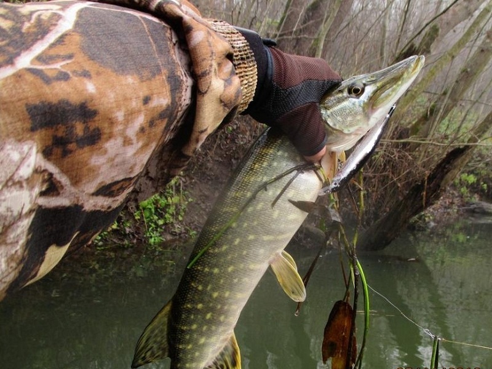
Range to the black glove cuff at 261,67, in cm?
73.7 cm.
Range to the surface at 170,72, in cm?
61.0 cm.
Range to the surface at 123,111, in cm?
57.5 cm.
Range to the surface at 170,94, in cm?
60.8 cm.
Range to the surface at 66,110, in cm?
54.0 cm.
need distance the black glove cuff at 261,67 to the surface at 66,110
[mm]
267 mm.
